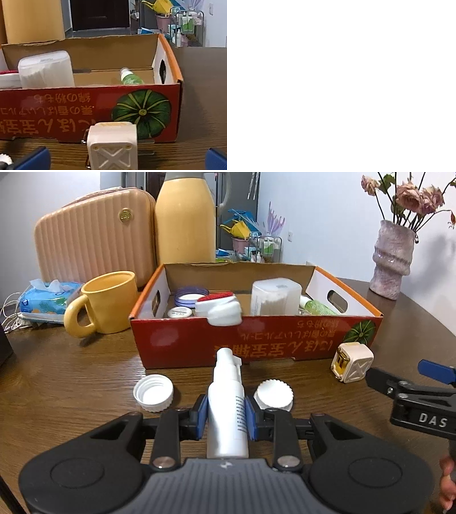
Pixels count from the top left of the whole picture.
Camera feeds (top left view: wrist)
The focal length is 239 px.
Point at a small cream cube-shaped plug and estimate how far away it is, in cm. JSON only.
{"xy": [112, 148], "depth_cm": 19.8}
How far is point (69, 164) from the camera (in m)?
0.23
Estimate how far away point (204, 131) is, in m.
0.27
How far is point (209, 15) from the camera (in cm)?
178.0
